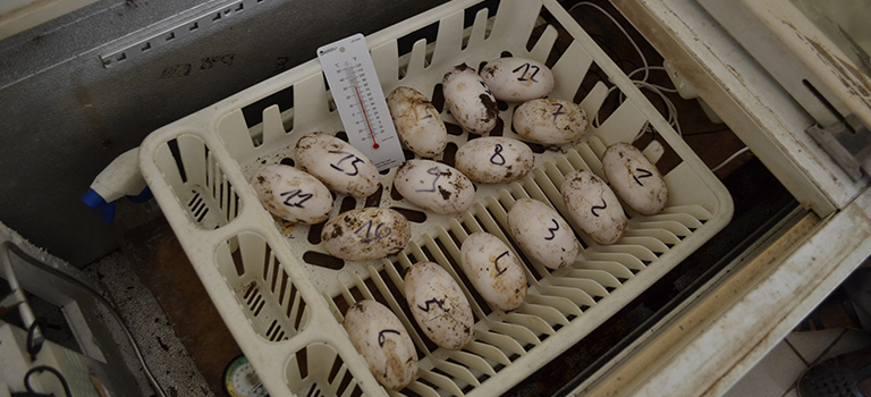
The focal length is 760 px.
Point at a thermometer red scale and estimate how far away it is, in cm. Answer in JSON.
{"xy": [361, 100], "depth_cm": 66.5}
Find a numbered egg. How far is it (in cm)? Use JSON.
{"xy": [365, 234], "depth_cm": 64.1}
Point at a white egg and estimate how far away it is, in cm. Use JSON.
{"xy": [381, 343], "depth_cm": 60.1}
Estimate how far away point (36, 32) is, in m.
0.555
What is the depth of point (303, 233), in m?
0.688
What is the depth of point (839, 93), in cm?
56.2
